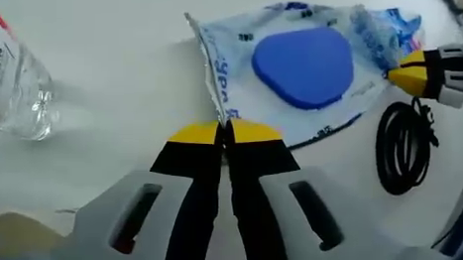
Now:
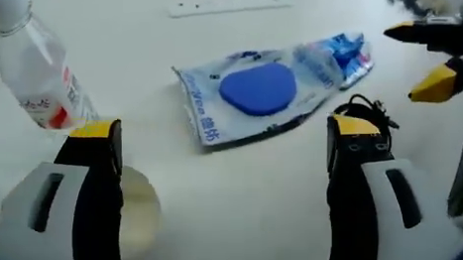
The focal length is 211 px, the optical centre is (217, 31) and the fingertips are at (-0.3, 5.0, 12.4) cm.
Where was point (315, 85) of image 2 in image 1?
[372, 72]
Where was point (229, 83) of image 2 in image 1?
[266, 51]
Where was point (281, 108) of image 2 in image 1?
[333, 100]
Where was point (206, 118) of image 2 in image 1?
[230, 110]
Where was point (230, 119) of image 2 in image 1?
[265, 111]
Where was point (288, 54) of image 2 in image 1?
[345, 16]
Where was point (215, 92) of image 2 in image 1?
[246, 64]
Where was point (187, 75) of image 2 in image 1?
[208, 33]
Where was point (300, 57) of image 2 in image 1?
[360, 25]
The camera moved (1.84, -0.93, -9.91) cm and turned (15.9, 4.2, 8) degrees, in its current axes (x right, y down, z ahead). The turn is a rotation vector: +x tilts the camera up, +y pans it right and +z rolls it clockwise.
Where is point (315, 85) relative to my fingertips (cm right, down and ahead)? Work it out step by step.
Match in image 1: (372, 72)
Lens distortion: too large to triangulate
Depth ≈ 26.9 cm
Right of the camera ≈ 13.9 cm
Down from the camera ≈ 7.7 cm
From the fingertips = (right, down, depth) - fingertips = (13.9, 7.7, 26.9) - (-0.3, 5.0, 12.4) = (14.2, 2.7, 14.5) cm
Would closing now pinch that exact spot? no
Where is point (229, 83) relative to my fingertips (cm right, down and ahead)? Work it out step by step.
Match in image 1: (266, 51)
Lens distortion: small
Without the rotation = (266, 51) rotated by (-15.9, -4.2, -8) degrees = (259, 106)
Disparity in x = 259 - 229 = 30 px
Pixels from centre = 259 - 217 = 42 px
Depth = (focal length · move right - pixels from centre · move ahead) / disparity = (211 · 1.84 - 42 · (-9.91)) / 30 = (388.24 - (-416.22)) / 30 = 804.46 / 30 = 26.8 cm
Right of the camera ≈ 1.6 cm
Down from the camera ≈ 6.8 cm
From the fingertips = (right, down, depth) - fingertips = (1.6, 6.8, 26.8) - (-0.3, 5.0, 12.4) = (1.9, 1.8, 14.4) cm
Would closing now pinch that exact spot? no
